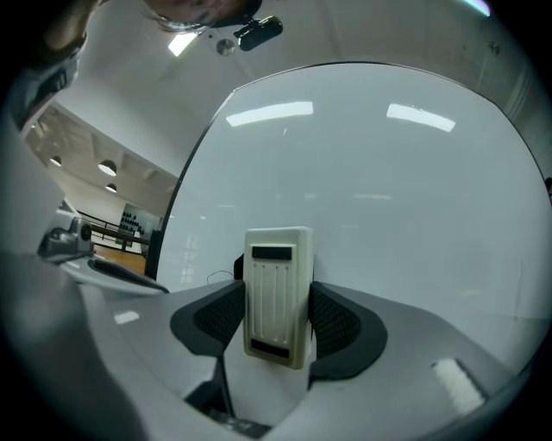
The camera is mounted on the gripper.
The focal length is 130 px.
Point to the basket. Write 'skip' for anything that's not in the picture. skip
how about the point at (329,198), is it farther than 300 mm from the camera no
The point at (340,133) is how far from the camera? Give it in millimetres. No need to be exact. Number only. 145
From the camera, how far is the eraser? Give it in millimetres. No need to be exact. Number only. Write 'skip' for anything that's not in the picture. 82
